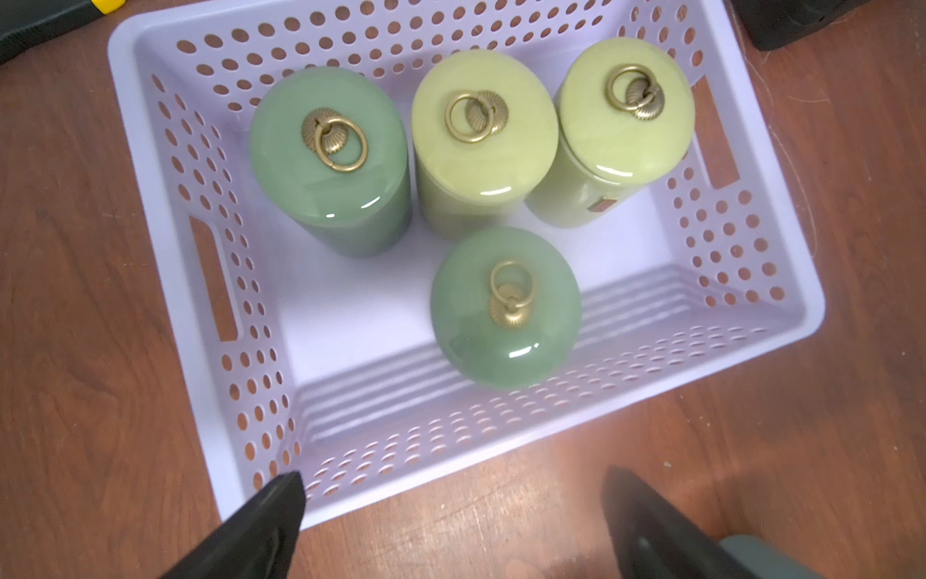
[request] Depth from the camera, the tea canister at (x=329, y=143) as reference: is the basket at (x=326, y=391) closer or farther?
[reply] farther
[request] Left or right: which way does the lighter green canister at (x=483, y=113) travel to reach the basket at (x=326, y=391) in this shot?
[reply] left
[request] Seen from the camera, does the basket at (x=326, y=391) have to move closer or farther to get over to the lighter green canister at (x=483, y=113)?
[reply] closer
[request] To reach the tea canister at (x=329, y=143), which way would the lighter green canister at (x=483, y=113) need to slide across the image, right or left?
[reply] left
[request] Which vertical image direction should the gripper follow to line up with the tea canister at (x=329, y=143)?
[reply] up
